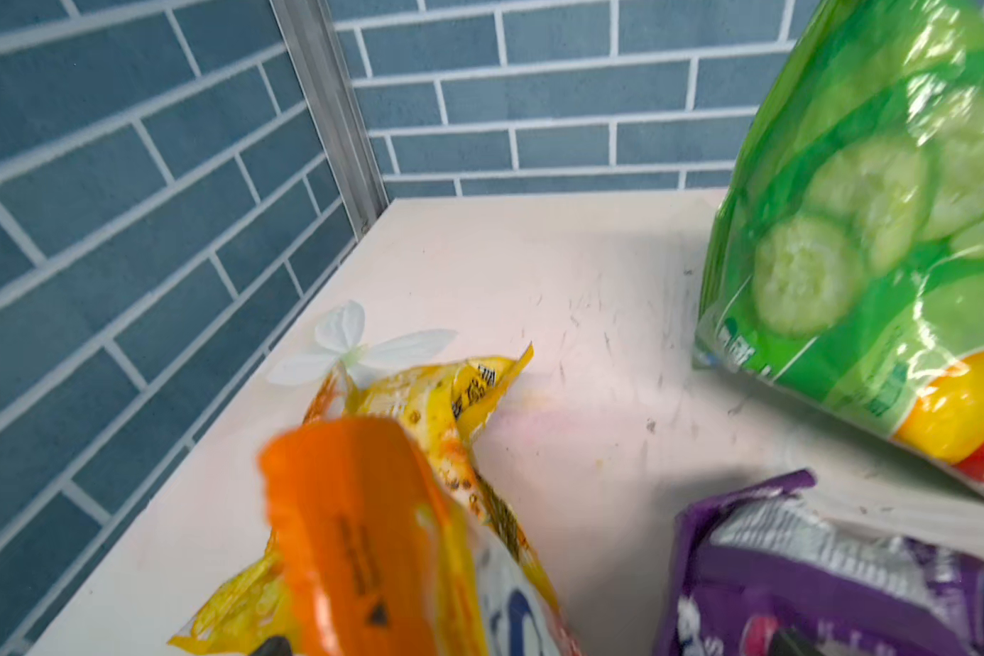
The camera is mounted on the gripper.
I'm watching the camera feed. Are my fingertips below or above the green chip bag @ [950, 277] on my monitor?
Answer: below
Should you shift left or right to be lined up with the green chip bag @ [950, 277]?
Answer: right
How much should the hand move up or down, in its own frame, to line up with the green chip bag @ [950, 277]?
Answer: 4.4 centimetres up
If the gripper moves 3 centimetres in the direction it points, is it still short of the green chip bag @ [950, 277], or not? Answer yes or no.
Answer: yes
